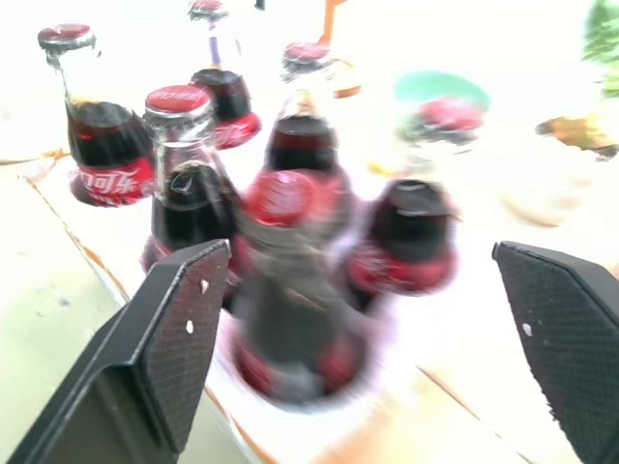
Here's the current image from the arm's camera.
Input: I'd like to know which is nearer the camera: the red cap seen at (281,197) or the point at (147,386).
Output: The point at (147,386) sits closer.
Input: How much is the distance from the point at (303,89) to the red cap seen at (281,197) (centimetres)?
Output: 10.5 centimetres
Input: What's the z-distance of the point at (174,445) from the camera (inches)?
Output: 2.6 inches or so.
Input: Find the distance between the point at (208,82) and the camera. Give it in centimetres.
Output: Depth: 25.9 centimetres.
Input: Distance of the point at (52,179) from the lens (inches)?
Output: Looks like 10.0 inches.
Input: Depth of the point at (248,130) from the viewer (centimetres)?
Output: 29.0 centimetres, roughly.
